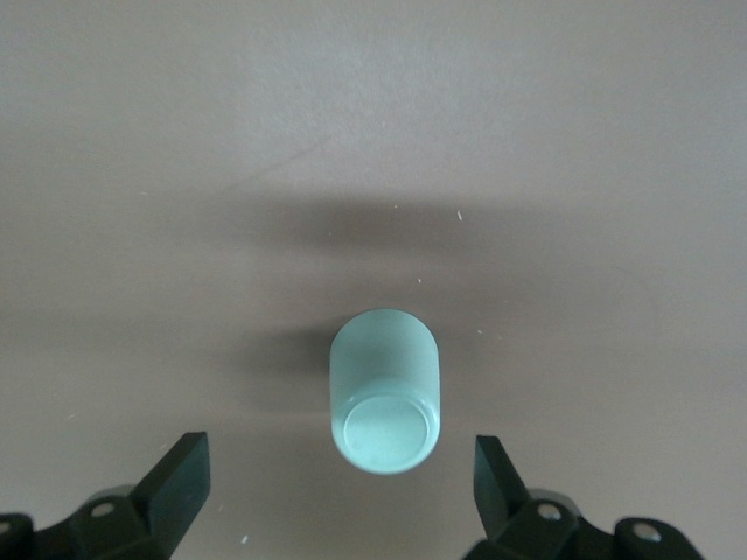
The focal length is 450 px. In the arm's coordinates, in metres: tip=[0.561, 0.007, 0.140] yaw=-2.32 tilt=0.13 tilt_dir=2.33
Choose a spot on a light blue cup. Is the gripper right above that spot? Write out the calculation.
Light blue cup: pixel (385, 391)
Going straight down, the gripper lands at: (358, 329)
Gap right in the image ~ 0.016 m
Gap up in the image ~ -0.011 m
Image right, in the arm's axes = (cos(yaw), sin(yaw)) = (cos(-2.32), sin(-2.32)) = (-0.681, -0.732)
Image up, in the arm's axes = (-sin(yaw), cos(yaw)) = (0.732, -0.681)
Move = gap right * image right + gap up * image up = 0.016 * (-0.681, -0.732) + (-0.011) * (0.732, -0.681) = (-0.019, -0.004) m
Goal = tip + move = (0.561, 0.007) + (-0.019, -0.004) = (0.542, 0.003) m
Distance to move = sqrt((-0.019)**2 + (-0.004)**2) = 0.019 m
Lined up (within 0.02 m)? 0.019 < 0.02, so yes
